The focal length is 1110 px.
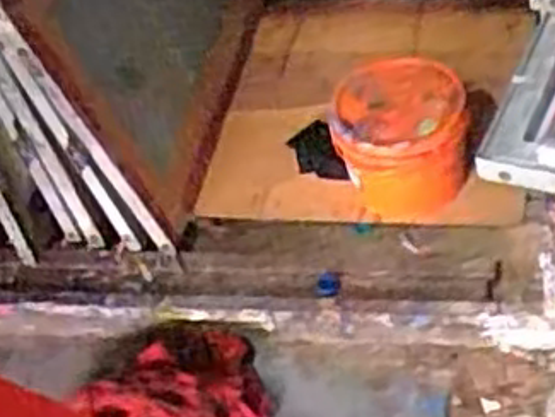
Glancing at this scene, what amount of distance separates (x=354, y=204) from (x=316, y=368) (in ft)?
0.882

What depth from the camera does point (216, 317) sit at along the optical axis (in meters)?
1.762

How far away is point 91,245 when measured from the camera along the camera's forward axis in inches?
72.31

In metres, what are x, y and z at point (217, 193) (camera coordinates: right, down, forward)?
(-0.100, -0.025, 1.912)

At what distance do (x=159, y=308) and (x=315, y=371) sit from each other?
0.266 m

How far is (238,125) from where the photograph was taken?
2039mm

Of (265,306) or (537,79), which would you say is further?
(265,306)

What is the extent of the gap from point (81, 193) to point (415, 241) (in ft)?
1.734

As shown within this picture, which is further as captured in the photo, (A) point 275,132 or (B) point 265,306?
(A) point 275,132

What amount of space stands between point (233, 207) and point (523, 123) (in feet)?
2.933

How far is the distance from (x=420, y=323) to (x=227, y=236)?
0.380m

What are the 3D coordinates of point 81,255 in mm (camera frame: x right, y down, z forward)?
(-314, 74, 1851)

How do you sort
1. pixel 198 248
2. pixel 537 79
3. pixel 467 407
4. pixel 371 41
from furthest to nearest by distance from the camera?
1. pixel 371 41
2. pixel 198 248
3. pixel 467 407
4. pixel 537 79

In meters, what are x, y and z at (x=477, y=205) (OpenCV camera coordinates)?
(0.320, -0.003, 1.769)

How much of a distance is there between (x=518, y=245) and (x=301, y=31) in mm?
640

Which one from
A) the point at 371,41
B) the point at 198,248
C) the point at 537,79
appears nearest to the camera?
the point at 537,79

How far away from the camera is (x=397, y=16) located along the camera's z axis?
216.2 centimetres

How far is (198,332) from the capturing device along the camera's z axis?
5.803 ft

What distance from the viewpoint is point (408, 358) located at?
1.761 metres

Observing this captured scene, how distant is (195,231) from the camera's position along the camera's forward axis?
192.3 cm

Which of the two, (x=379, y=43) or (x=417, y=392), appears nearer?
(x=417, y=392)

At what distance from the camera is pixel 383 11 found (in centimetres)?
218.9

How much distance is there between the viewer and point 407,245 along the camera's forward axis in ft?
5.869
